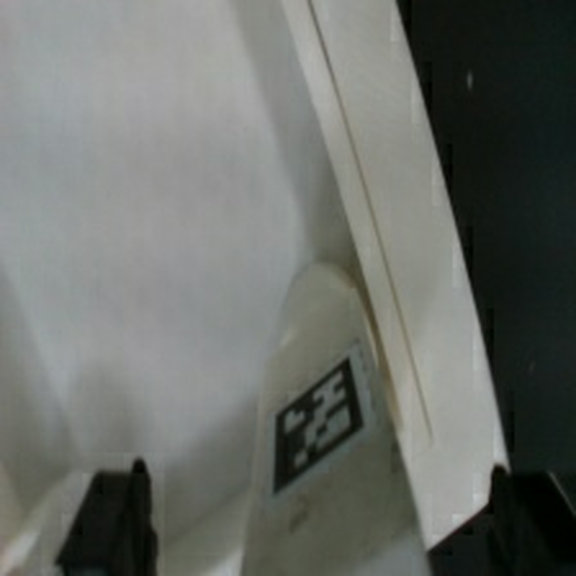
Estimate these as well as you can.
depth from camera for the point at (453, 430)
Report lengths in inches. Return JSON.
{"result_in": 5.2}
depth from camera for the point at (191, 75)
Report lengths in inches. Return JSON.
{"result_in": 5.7}
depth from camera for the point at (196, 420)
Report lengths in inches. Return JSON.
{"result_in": 6.5}
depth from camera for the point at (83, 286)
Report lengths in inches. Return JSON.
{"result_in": 6.2}
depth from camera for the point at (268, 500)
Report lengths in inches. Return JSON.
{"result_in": 3.4}
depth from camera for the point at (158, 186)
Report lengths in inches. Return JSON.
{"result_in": 5.9}
